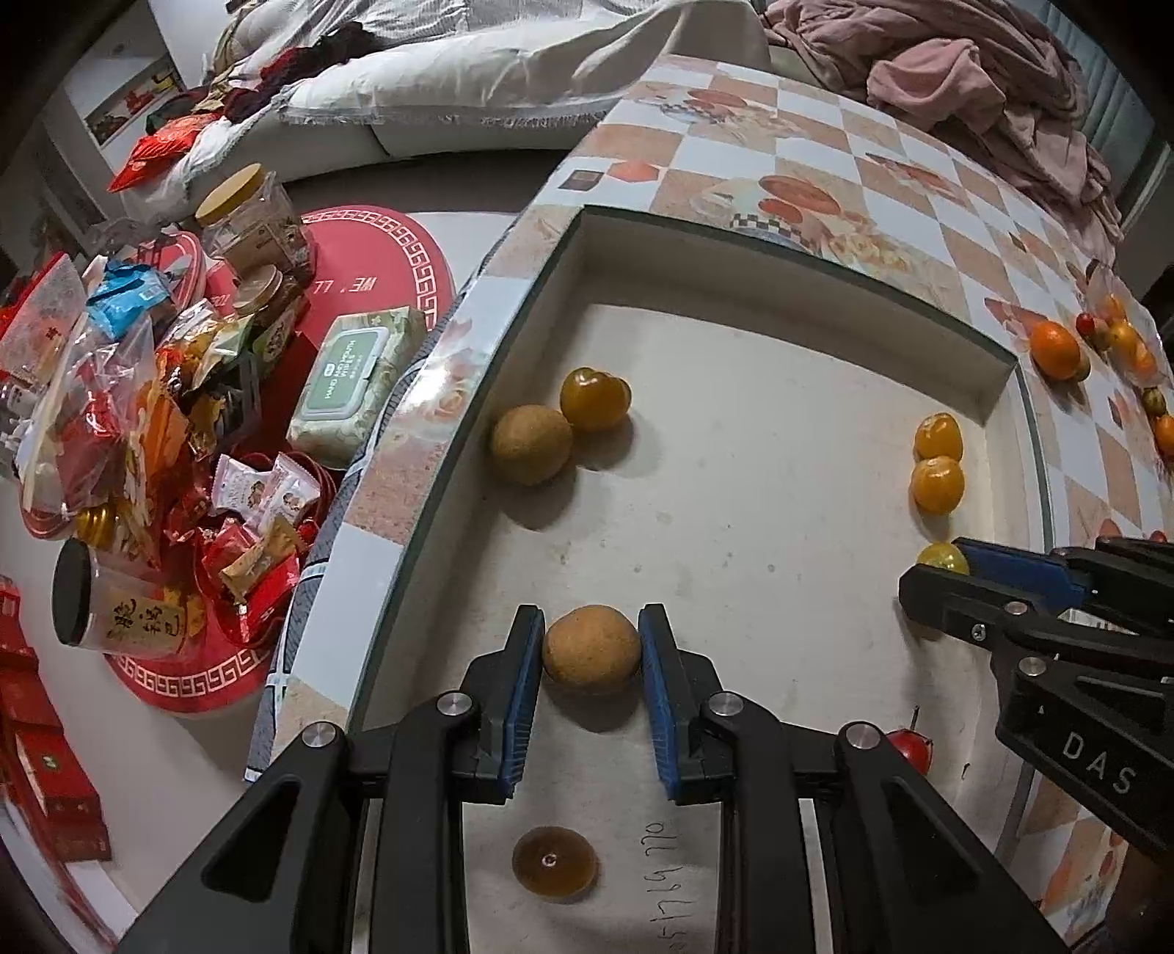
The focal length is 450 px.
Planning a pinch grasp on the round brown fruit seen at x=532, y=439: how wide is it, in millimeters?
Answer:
25
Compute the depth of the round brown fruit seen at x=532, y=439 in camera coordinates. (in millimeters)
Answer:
131
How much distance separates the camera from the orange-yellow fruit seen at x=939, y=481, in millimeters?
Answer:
126
